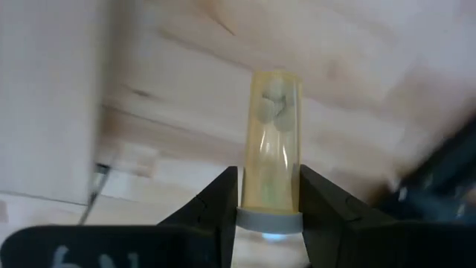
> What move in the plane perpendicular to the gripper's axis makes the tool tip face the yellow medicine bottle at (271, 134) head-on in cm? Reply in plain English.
In the wrist camera view, aligning the jaws with the yellow medicine bottle at (271, 134) takes a move of 0.1 cm to the right and 2.3 cm up.
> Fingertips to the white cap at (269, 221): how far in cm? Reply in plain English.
The gap from the gripper tips to the white cap at (269, 221) is around 2.9 cm.
